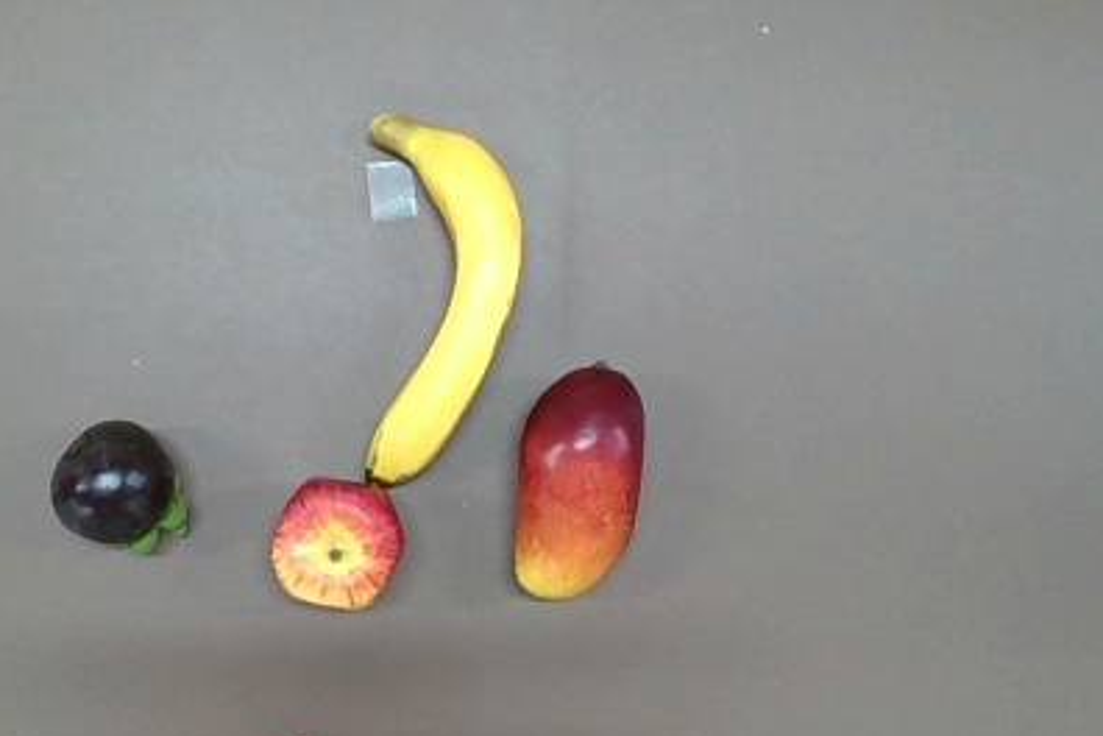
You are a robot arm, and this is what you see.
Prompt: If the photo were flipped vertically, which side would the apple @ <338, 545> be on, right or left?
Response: left

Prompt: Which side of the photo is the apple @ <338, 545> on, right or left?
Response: left

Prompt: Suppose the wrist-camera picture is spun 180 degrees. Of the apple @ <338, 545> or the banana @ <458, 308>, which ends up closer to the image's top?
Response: the apple

